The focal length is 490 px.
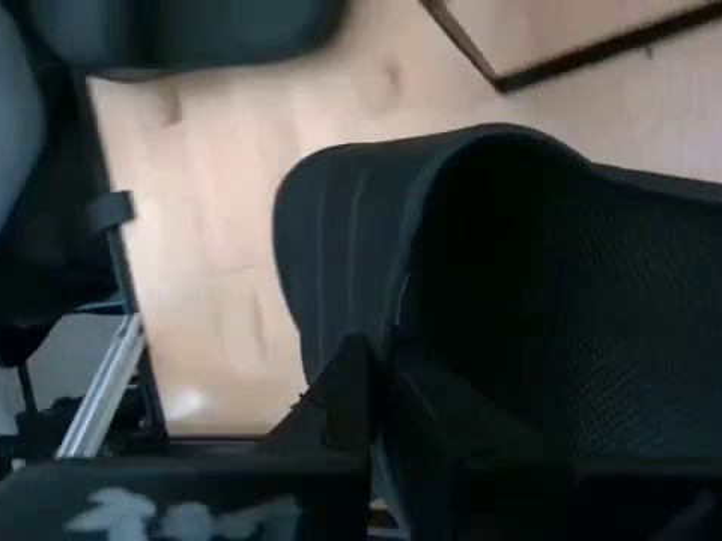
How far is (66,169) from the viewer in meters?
0.672

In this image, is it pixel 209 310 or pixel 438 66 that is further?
pixel 209 310

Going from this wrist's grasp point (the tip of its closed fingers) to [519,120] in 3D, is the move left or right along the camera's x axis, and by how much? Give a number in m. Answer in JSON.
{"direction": "right", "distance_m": 0.084}

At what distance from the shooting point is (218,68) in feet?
1.149

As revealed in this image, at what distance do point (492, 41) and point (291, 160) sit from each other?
0.145 metres

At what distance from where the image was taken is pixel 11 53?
0.628 m

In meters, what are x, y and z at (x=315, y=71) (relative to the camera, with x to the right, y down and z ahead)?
(-0.031, -0.131, 0.321)

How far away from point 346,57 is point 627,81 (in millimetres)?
160

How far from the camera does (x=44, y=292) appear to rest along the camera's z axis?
71.4 cm

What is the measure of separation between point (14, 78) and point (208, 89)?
473mm

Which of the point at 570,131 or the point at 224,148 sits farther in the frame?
the point at 224,148

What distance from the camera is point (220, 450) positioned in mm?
375

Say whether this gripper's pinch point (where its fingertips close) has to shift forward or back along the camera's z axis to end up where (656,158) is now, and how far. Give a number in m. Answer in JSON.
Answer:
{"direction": "forward", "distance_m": 0.144}

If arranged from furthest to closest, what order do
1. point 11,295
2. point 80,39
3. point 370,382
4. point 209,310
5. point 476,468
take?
point 11,295 → point 209,310 → point 80,39 → point 370,382 → point 476,468

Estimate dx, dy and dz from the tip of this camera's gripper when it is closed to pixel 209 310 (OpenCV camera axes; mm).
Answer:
(-124, 13, 273)

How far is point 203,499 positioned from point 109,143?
44.1 centimetres

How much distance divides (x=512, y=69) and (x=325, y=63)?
0.117 m

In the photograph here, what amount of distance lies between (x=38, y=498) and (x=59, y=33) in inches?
15.77

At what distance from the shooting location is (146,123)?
38.5 centimetres

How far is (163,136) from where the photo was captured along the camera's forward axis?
14.93 inches

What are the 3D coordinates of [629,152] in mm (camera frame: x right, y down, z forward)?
(136, -60, 257)

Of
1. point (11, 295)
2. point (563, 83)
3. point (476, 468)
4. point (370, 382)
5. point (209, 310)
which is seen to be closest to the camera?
point (476, 468)

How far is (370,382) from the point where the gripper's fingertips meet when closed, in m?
0.029

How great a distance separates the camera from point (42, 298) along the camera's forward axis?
71.3 centimetres

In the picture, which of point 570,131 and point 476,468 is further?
point 570,131

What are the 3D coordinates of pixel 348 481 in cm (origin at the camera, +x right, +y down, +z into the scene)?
(-0.1, 1.5, 3.5)

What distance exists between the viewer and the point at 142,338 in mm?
416
